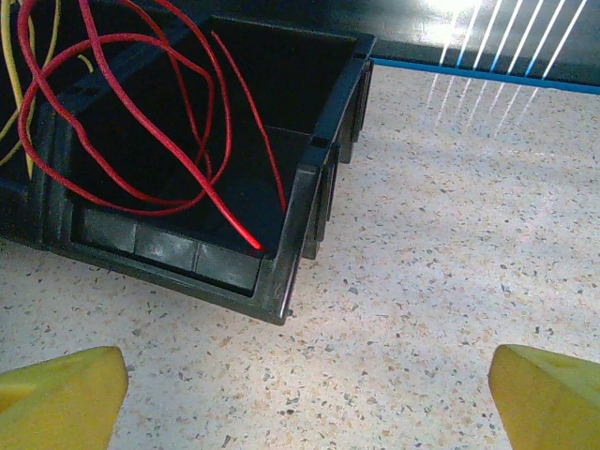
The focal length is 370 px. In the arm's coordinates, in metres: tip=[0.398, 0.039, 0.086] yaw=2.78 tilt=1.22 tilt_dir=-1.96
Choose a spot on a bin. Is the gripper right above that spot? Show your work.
Bin: pixel (300, 216)
Going straight down, the gripper lands at: (296, 443)
Gap right in the picture ≈ -0.001 m
Gap up in the picture ≈ 0.064 m
Picture right, in the arm's axes = (cos(yaw), sin(yaw)) = (cos(2.78), sin(2.78)) = (-0.935, 0.354)
Picture up, in the arm's axes = (-sin(yaw), cos(yaw)) = (-0.354, -0.935)
Move = gap right × picture right + gap up × picture up = -0.001 × (-0.935, 0.354) + 0.064 × (-0.354, -0.935) = (-0.022, -0.060) m
Target = tip + move = (0.398, 0.039) + (-0.022, -0.060) = (0.376, -0.021) m
Distance to move = √((-0.022)² + (-0.060)²) = 0.064 m
Lined up (within 0.02 m)? 0.064 ≥ 0.02, so no
